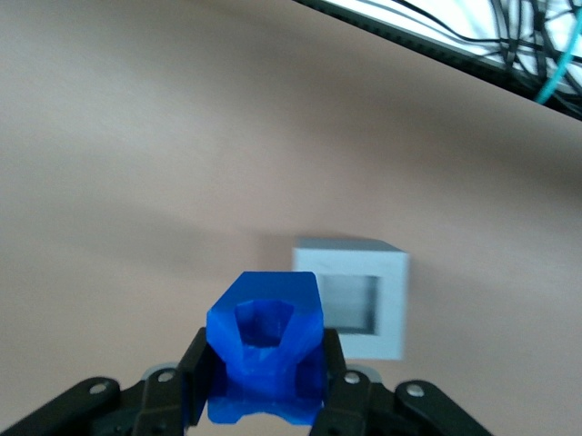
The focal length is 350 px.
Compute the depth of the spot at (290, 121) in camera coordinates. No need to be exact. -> 36 cm
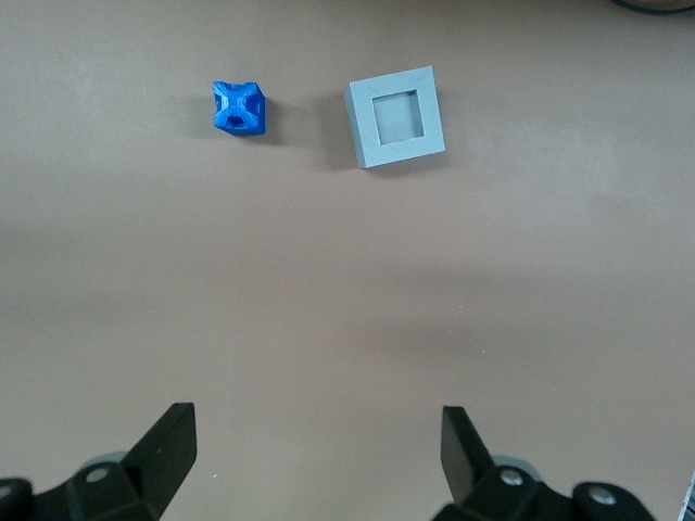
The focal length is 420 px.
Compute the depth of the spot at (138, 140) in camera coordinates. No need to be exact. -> 50 cm
